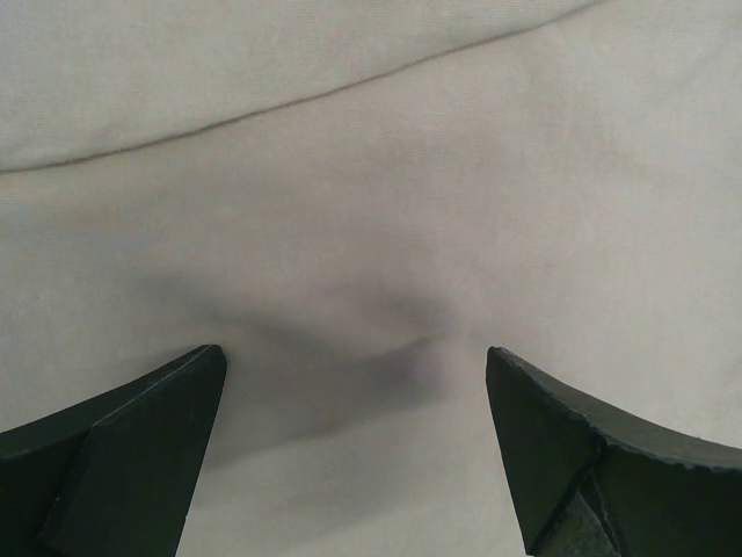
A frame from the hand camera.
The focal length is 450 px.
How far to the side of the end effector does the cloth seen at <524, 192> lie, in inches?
2.6 inches to the right

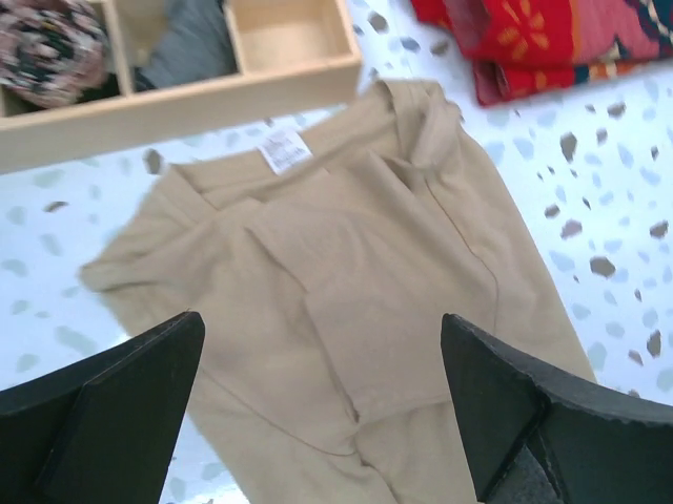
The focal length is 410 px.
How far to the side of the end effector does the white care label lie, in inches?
1.4 inches to the left

